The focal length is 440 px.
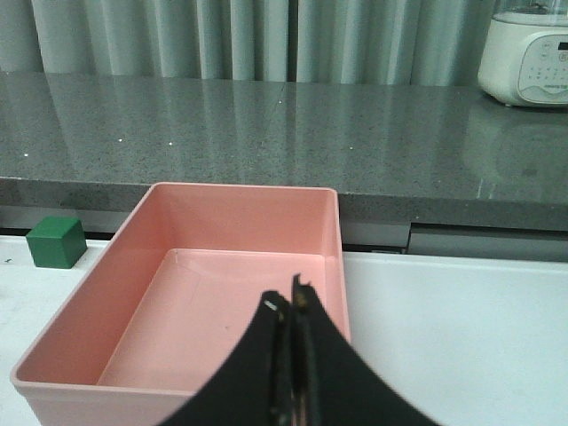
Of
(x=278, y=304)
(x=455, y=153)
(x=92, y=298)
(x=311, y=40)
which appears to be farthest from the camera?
(x=311, y=40)

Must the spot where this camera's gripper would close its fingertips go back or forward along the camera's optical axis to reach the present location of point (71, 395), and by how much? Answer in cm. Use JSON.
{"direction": "forward", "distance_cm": 18.5}

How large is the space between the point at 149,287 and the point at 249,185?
0.183 meters

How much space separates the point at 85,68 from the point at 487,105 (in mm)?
1013

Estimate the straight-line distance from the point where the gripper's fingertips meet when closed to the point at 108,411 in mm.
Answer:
254

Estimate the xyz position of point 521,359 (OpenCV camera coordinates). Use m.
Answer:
(0.246, 0.161, 0.452)

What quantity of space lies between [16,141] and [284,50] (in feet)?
2.157

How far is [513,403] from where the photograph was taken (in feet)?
1.333

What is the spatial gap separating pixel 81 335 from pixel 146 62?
95.3cm

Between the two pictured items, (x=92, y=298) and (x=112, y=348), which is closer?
(x=92, y=298)

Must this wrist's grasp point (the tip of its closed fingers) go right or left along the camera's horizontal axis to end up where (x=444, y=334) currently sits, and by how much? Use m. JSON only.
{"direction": "right", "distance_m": 0.175}

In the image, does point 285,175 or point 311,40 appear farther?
point 311,40

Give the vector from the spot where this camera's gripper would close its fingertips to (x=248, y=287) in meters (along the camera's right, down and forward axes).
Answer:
(-0.044, 0.073, 0.423)

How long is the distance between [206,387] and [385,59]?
1148 millimetres

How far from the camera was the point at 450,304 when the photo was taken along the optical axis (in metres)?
0.521

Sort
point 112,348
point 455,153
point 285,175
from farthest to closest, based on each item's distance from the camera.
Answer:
point 455,153, point 285,175, point 112,348

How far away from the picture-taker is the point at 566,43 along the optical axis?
2.668 feet

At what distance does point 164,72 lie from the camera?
1.154m

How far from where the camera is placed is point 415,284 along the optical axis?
55.3 centimetres

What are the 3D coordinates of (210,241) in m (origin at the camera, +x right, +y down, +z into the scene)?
(-0.097, 0.054, 0.603)

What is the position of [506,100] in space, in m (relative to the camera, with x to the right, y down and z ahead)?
(0.456, -0.207, 0.894)

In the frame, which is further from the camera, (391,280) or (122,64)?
(122,64)

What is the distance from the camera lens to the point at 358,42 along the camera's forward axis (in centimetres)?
108.0

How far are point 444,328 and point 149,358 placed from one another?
1.039 feet

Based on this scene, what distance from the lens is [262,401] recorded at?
6.7 cm

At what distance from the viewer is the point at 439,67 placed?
1.109 metres

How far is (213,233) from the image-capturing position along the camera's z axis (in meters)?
0.596
